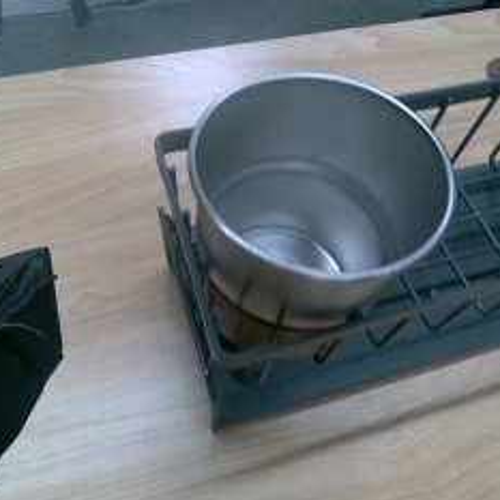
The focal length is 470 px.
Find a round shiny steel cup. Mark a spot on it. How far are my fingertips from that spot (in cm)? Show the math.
Where the fingertips would meet: pixel (273, 288), depth ≈ 11.4 cm
Round shiny steel cup: pixel (322, 177), depth ≈ 18.5 cm
Forward = object depth − fingertip depth = 18.5 − 11.4 = 7.1 cm
Right of the fingertips ≈ 2.6 cm
Down from the fingertips ≈ -4.0 cm
Distance = √(forward² + right² + down²) = √(7.1² + 2.6² + (-4.0)²) = 8.6 cm
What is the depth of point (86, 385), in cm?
22.7
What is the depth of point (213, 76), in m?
0.341
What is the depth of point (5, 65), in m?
1.252
